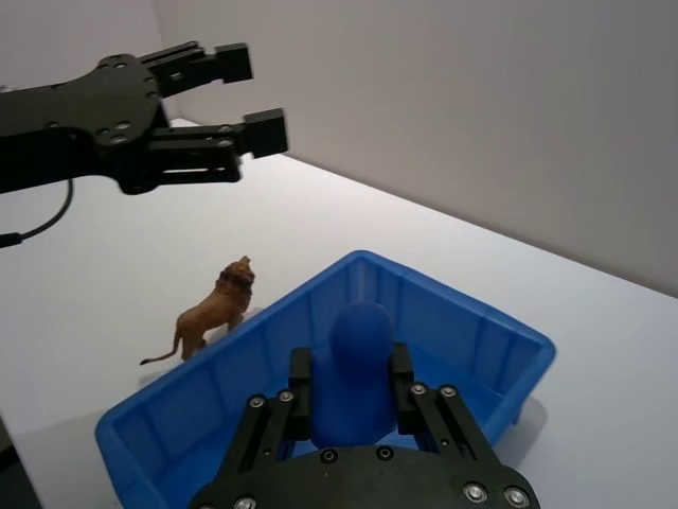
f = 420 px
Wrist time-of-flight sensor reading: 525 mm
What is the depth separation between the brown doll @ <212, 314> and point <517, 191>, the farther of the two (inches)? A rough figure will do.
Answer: 5 in.
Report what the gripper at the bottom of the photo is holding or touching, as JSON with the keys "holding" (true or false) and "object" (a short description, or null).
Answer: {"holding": true, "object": "blue object with a rounded top"}
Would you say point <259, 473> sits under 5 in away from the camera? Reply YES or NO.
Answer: YES.
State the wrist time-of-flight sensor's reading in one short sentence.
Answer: The wrist time-of-flight sensor reads 525 mm.
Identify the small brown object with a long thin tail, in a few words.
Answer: A toy lion figurine
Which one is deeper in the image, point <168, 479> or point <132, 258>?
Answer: Point <132, 258>.
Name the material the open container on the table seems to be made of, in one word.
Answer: Plastic
